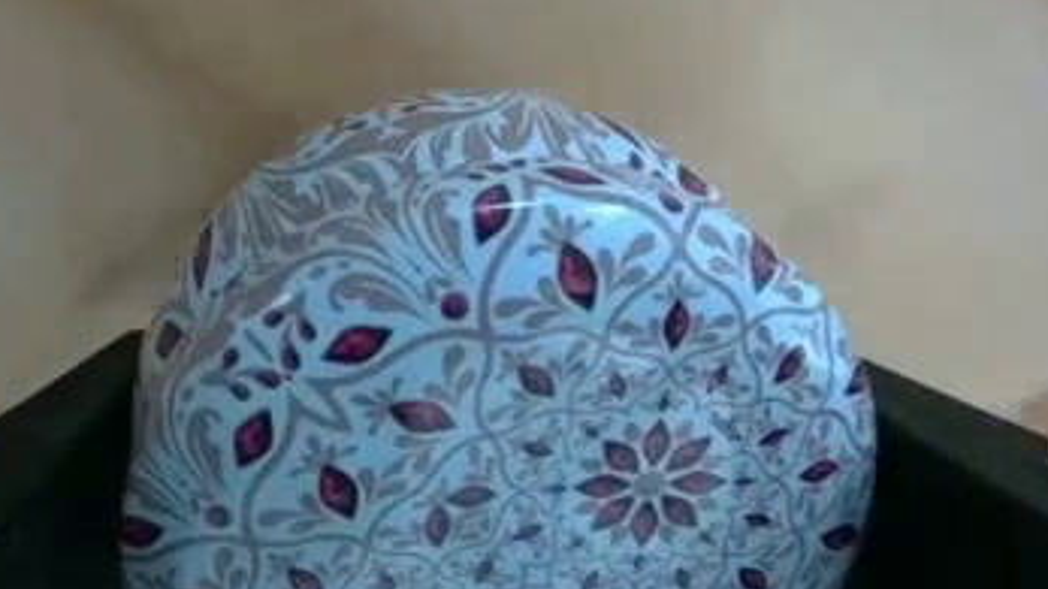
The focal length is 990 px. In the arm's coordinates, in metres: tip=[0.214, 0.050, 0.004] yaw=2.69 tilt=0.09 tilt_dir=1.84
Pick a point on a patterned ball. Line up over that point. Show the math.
Patterned ball: at (502, 457)
Going straight down, the gripper lands at: (483, 387)
Error right in the image: about -0.004 m
Error up in the image: about 0.015 m, after correcting for the viewing angle (in raw pixels, the point is below the landing spot)
Image right, in the arm's axes = (cos(yaw), sin(yaw)) = (cos(2.69), sin(2.69)) = (-0.900, 0.436)
Image up, in the arm's axes = (-sin(yaw), cos(yaw)) = (-0.436, -0.900)
Move = error right * image right + error up * image up = -0.004 * (-0.900, 0.436) + 0.015 * (-0.436, -0.900) = (-0.003, -0.015) m
Target = tip + move = (0.214, 0.050) + (-0.003, -0.015) = (0.211, 0.035) m
Length of the move = sqrt((-0.003)^2 + (-0.015)^2) = 0.015 m
Lined up before moving (within 0.02 m)? 0.015 < 0.02, so yes
